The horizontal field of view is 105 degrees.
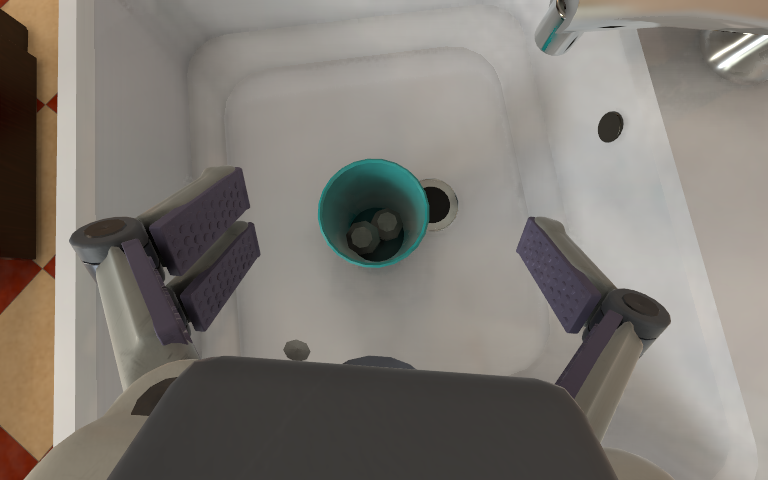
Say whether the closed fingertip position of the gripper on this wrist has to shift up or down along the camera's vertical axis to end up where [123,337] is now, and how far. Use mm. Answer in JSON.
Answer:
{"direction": "down", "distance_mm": 26}

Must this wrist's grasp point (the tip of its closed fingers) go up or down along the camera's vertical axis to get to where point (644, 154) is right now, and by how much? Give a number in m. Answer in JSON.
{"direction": "up", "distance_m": 0.049}

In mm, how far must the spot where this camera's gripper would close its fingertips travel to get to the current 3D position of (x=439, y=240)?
168

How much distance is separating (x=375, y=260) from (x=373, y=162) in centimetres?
11.2

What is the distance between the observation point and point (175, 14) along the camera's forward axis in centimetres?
26.3

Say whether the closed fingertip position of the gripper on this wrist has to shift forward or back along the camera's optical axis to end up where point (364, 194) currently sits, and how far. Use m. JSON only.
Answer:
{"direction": "forward", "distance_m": 0.121}

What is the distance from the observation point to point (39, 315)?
1035mm

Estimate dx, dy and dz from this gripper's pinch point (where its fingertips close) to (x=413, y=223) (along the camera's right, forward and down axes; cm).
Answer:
(2.2, 10.4, -0.6)

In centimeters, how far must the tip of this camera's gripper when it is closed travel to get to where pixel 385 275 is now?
15.9

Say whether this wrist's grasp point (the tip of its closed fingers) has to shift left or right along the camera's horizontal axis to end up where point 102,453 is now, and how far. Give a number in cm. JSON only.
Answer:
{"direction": "left", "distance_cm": 3.4}

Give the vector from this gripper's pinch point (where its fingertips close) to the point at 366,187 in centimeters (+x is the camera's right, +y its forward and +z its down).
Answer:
(-1.5, 10.7, -3.5)

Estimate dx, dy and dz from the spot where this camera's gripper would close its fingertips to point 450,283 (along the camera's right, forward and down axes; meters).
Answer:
(0.063, 0.152, 0.049)

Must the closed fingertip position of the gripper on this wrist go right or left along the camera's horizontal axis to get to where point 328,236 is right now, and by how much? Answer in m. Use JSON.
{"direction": "left", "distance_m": 0.037}

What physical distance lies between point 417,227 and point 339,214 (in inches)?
2.61

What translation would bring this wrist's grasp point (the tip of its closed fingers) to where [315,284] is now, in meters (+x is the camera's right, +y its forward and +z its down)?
(-0.067, 0.150, 0.050)

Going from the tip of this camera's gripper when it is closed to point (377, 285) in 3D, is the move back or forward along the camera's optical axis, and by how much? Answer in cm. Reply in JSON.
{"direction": "forward", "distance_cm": 15.1}

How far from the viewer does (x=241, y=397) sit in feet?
0.066

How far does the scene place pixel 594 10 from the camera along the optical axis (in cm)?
13.4

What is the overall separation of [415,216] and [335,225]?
63mm

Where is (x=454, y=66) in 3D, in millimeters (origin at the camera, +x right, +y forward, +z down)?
(75, 314, -184)
